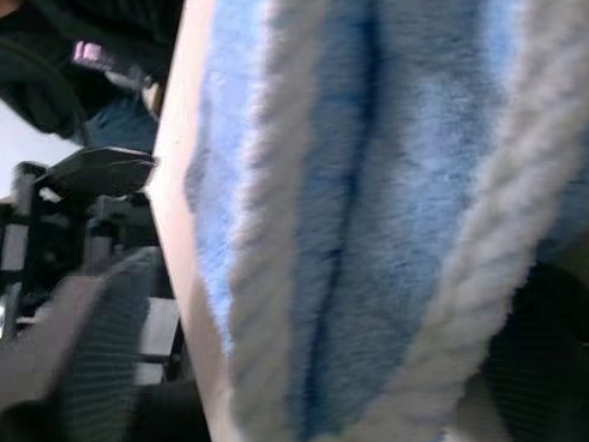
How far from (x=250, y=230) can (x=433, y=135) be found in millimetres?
29

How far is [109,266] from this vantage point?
3.20 inches

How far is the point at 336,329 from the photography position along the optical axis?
7.1cm

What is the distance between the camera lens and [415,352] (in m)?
0.07

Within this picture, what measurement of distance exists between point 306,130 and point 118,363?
48mm

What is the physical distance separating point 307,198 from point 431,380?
3.0 centimetres

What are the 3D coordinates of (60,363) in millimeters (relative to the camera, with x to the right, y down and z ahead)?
(-29, 18, 57)

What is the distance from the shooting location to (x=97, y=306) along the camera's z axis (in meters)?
0.07

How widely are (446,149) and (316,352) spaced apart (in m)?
0.04

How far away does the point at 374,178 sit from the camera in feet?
0.23

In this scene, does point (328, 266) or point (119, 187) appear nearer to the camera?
point (328, 266)

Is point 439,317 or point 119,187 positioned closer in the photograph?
point 439,317

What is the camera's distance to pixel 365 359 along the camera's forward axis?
2.71 inches

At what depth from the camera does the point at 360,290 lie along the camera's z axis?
7.1cm

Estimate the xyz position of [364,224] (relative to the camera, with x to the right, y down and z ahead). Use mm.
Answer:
(10, 0, 71)

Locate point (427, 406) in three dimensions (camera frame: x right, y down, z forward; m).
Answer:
(0.019, 0.026, 0.067)

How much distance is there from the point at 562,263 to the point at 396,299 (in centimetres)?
3.6

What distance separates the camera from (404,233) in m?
0.07

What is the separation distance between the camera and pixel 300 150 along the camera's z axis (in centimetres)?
6.7
